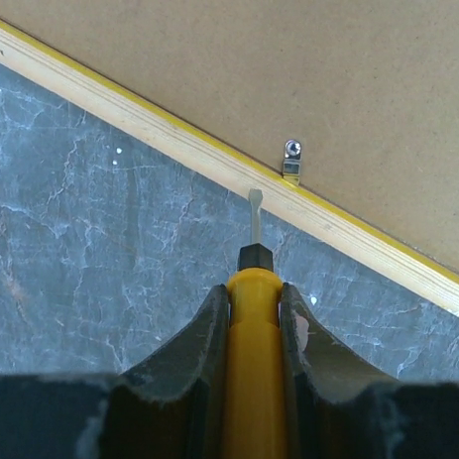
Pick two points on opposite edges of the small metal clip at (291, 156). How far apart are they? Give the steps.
Real size ≈ 2.0 cm
Endpoints: (291, 140), (291, 182)
Size in pixels = 182 − 140 = 42 px
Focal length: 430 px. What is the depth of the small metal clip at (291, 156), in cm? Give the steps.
Depth = focal length × real size ÷ size in pixels = 430 × 2.0 ÷ 42 = 20.5 cm
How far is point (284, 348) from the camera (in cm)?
9.5
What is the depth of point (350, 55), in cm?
17.5
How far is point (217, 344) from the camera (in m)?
0.092
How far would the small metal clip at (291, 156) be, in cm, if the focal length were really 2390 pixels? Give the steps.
Depth = focal length × real size ÷ size in pixels = 2390 × 2.0 ÷ 42 = 113.8 cm
